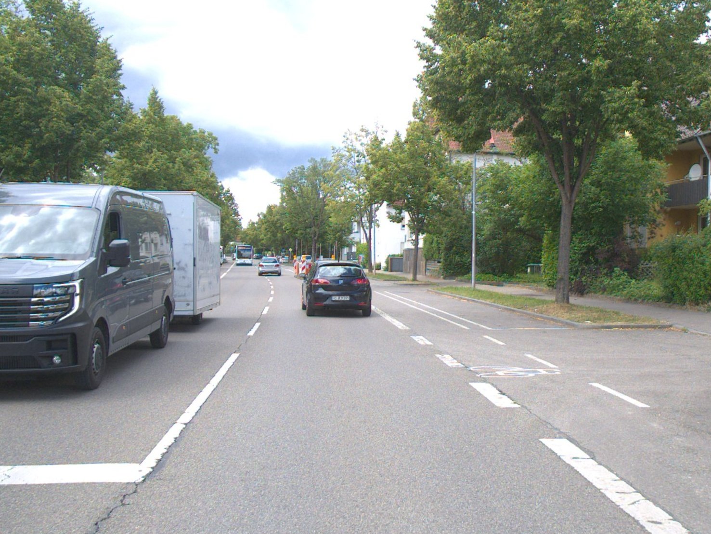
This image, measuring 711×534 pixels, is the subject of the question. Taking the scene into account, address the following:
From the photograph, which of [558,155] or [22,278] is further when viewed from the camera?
[558,155]

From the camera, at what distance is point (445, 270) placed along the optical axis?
52151mm

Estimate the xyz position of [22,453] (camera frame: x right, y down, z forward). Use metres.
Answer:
(-2.65, 1.41, 6.38)

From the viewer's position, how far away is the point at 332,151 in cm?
6338

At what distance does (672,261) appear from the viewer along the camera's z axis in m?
21.1

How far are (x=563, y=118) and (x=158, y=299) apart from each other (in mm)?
11392

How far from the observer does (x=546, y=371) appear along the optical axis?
10732 millimetres

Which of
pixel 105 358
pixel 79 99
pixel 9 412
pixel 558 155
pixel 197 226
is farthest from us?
pixel 79 99

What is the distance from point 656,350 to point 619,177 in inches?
649

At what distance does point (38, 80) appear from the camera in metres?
30.4

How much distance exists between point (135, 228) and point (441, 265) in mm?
42657

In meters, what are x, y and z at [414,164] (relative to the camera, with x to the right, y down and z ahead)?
(3.27, -5.44, 43.04)

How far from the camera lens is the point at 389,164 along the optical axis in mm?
43824

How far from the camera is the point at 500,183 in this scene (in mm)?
30637

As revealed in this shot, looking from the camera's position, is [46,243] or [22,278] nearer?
[22,278]

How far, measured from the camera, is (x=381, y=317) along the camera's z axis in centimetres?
2051

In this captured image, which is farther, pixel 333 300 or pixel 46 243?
pixel 333 300

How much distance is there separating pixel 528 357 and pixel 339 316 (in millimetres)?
9020

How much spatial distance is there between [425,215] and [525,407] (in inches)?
1525

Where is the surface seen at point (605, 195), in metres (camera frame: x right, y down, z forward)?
(8.73, -2.38, 26.69)

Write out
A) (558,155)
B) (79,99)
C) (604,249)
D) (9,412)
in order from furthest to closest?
(79,99)
(604,249)
(558,155)
(9,412)

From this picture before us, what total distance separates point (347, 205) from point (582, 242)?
3769 cm

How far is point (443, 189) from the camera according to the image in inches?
1693
